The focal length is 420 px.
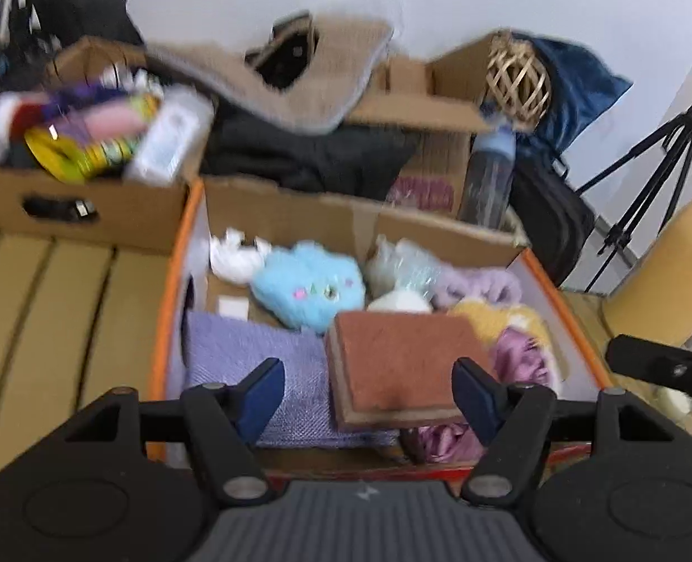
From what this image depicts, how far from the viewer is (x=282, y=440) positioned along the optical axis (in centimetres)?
23.0

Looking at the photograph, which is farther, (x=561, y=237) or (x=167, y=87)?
(x=561, y=237)

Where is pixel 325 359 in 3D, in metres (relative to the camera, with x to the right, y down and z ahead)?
(-0.014, 0.051, 0.267)

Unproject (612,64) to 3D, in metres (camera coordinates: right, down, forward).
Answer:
(0.732, -0.595, 0.865)

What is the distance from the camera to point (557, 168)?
2.663ft

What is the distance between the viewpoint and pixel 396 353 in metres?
0.24

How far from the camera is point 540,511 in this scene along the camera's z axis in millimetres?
51

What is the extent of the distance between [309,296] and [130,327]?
13.3cm

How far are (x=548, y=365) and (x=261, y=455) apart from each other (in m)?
0.20

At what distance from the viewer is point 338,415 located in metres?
0.23

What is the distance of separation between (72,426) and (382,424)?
171mm

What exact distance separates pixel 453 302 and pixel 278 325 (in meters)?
0.15

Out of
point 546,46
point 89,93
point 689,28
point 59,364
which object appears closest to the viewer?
point 59,364

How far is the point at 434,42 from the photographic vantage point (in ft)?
2.60

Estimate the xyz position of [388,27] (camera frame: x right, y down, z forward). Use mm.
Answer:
(63, -404, 575)

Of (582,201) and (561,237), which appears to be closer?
(561,237)

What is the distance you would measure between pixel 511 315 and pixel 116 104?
0.42m

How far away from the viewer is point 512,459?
0.221 ft

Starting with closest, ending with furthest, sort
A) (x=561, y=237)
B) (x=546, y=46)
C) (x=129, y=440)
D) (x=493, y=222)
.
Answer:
(x=129, y=440) < (x=561, y=237) < (x=493, y=222) < (x=546, y=46)

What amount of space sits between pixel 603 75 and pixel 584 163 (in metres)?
0.43

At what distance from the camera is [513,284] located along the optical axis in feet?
1.21

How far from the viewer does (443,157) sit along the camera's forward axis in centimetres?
56.2

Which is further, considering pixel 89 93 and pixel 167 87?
pixel 167 87
